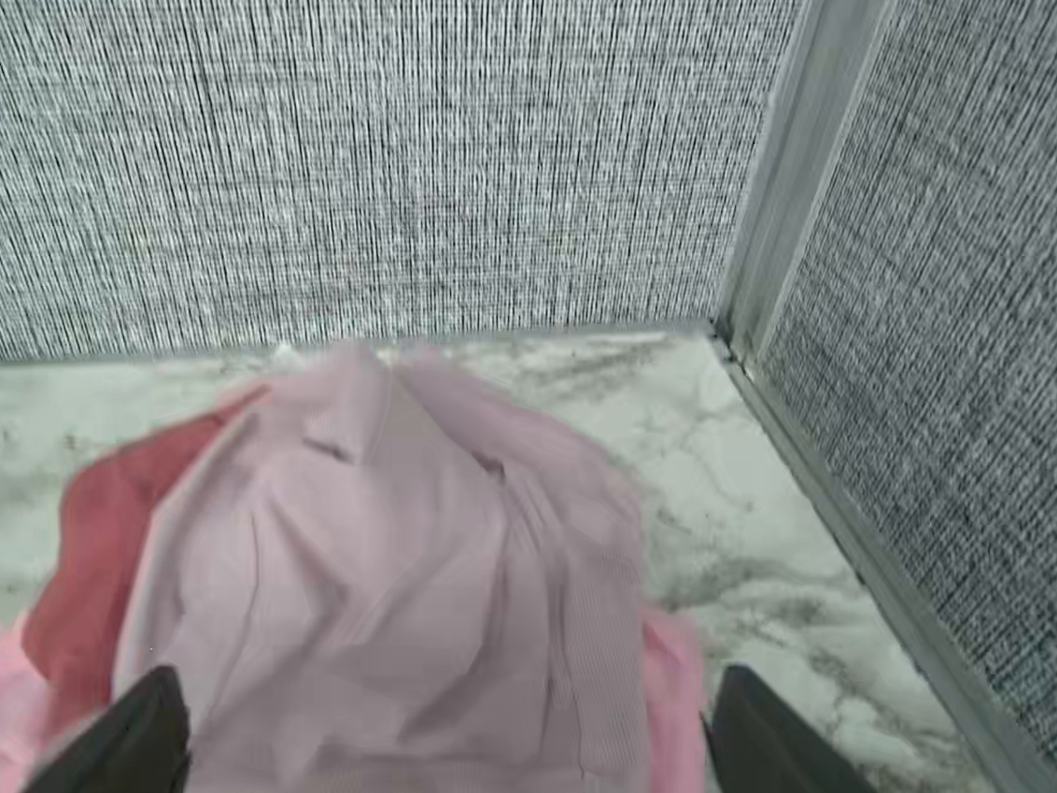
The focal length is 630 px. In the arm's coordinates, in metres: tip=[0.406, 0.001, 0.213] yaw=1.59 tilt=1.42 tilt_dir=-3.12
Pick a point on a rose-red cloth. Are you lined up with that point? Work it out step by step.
Rose-red cloth: at (118, 487)
Spot straight below the gripper: below the image
Offset right in the image: about -0.150 m
Offset up in the image: about 0.151 m
Image right, in the arm's axes = (cos(yaw), sin(yaw)) = (cos(1.59), sin(1.59)) = (-0.019, 1.000)
Image up, in the arm's axes = (-sin(yaw), cos(yaw)) = (-1.000, -0.019)
Move = offset right * image right + offset up * image up = -0.150 * (-0.019, 1.000) + 0.151 * (-1.000, -0.019) = (-0.148, -0.153) m
Goal = tip + move = (0.406, 0.001) + (-0.148, -0.153) = (0.258, -0.152) m
Distance to move = sqrt((-0.148)^2 + (-0.153)^2) = 0.213 m
Lined up (within 0.02 m)? 0.213 >= 0.02, so no
